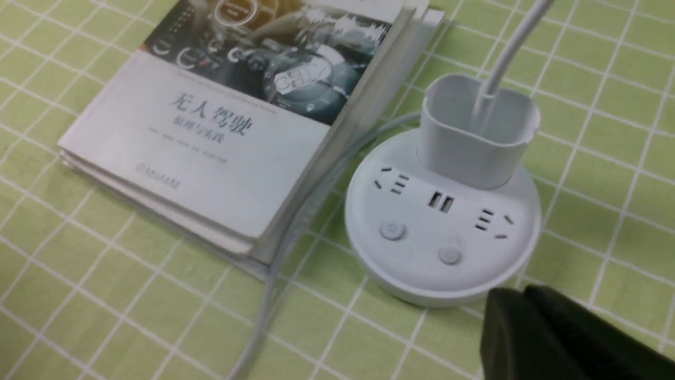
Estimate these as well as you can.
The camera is 331 mm above the table.
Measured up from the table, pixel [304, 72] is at 42 mm.
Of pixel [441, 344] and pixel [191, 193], pixel [441, 344] is lower.
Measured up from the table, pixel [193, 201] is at 39 mm.
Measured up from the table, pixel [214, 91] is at 39 mm.
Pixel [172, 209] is 29 mm above the table.
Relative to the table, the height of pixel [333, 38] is 44 mm.
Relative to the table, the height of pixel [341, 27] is 44 mm.
